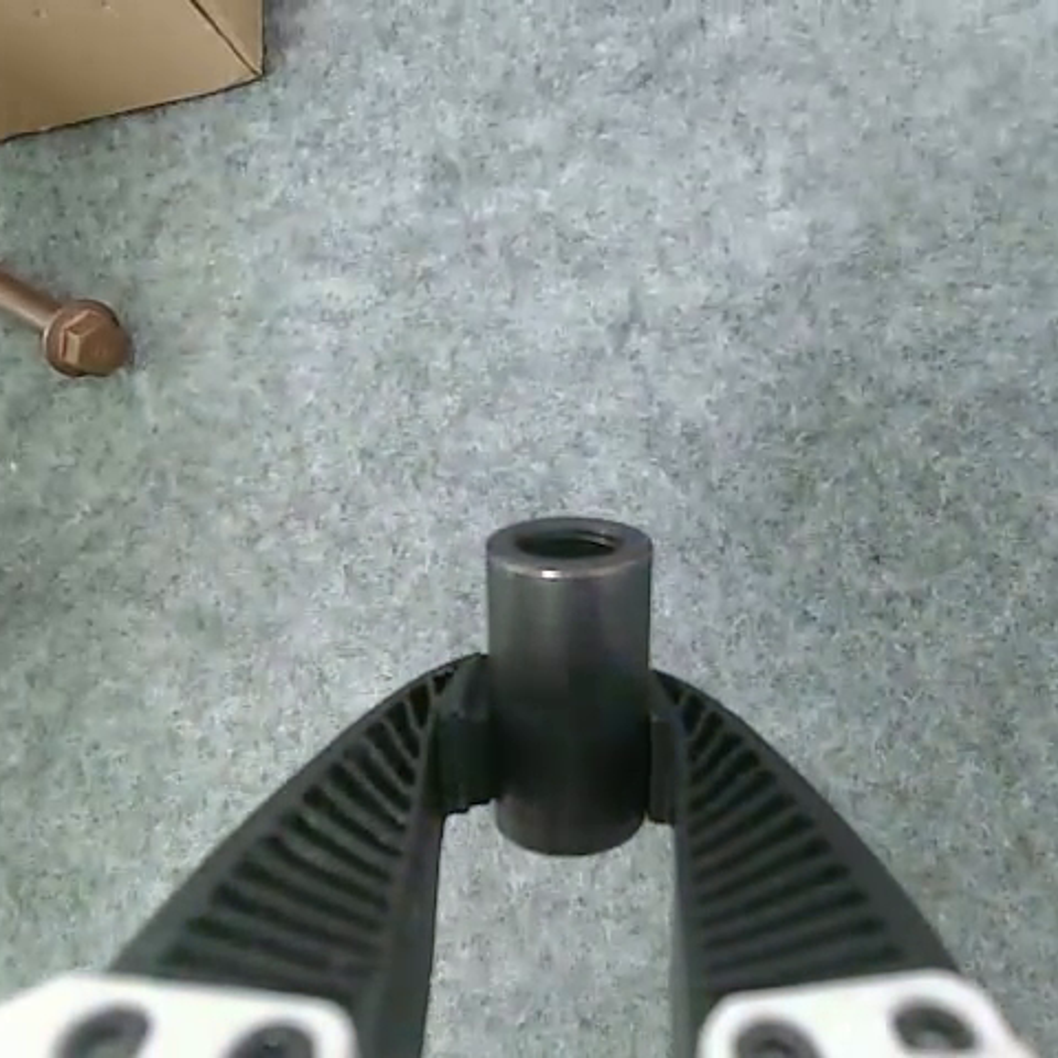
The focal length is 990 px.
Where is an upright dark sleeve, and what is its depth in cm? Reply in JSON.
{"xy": [567, 662], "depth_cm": 11.7}
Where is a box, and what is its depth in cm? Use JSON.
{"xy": [54, 58], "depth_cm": 25.3}
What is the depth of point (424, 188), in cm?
26.1
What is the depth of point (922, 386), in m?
0.228
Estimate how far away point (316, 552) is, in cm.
24.4
